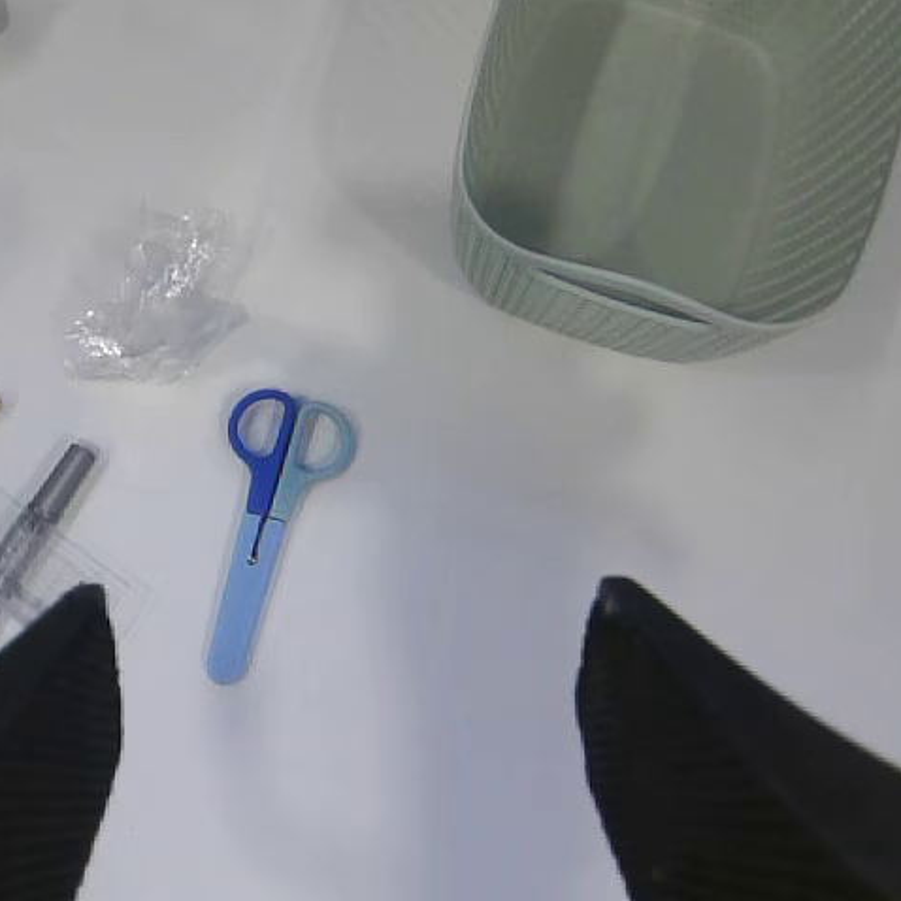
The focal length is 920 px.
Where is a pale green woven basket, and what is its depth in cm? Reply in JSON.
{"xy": [690, 166], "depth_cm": 43.7}
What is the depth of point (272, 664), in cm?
38.2
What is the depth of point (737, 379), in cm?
41.3
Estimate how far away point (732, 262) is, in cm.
42.4
